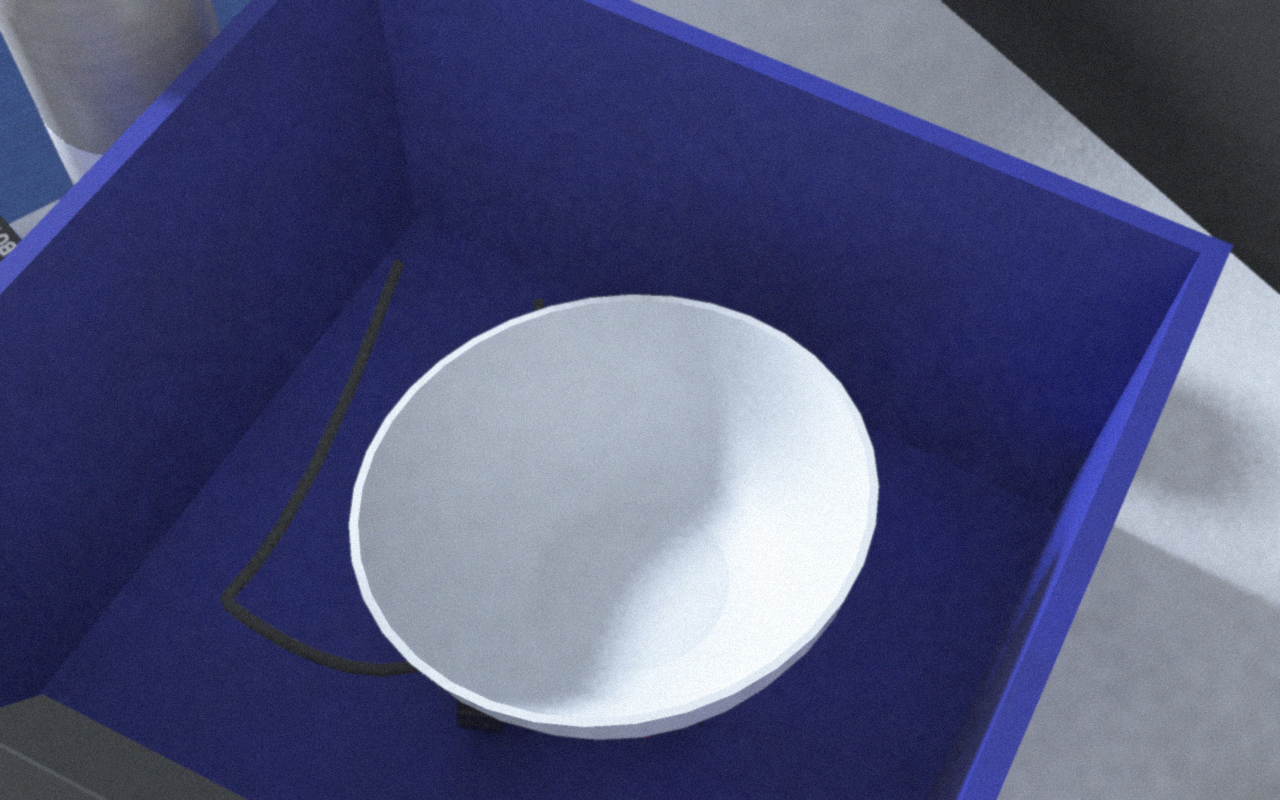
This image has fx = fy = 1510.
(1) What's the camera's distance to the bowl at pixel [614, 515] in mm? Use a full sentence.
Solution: The picture puts the bowl at pixel [614, 515] at a depth of 601mm.
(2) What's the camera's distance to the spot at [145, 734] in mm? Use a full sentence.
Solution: The picture puts the spot at [145, 734] at a depth of 692mm.
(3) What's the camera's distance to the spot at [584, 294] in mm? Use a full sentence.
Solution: The picture puts the spot at [584, 294] at a depth of 823mm.
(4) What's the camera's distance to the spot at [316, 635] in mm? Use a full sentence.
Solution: The picture puts the spot at [316, 635] at a depth of 719mm.
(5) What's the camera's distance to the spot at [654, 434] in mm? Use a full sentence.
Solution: The picture puts the spot at [654, 434] at a depth of 608mm.
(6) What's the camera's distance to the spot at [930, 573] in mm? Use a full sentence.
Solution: The picture puts the spot at [930, 573] at a depth of 741mm.
